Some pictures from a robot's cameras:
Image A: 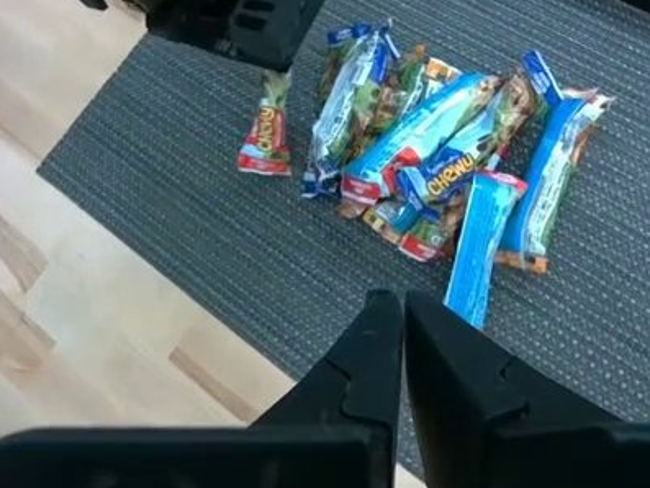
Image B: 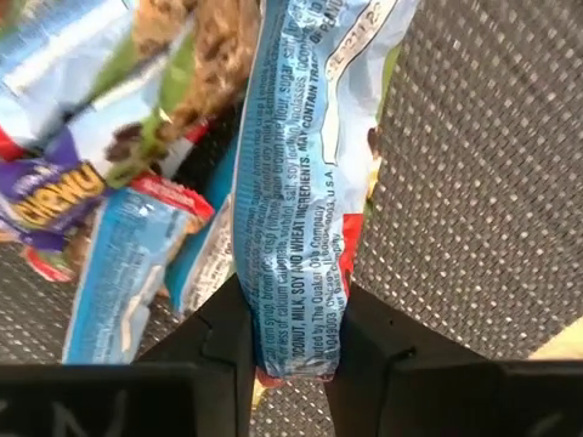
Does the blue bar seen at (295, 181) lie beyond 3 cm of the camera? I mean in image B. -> Yes
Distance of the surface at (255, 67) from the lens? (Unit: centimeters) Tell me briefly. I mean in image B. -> Estimated at 7.7 cm.
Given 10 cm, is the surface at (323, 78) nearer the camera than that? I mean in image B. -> Yes
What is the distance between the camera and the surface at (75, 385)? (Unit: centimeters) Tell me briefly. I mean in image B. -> It's roughly 3.3 cm from the lens.
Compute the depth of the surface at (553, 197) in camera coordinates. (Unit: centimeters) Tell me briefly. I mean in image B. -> Maybe 17.3 cm.
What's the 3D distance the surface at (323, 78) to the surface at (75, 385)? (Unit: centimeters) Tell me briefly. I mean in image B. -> Somewhere around 6.3 cm.
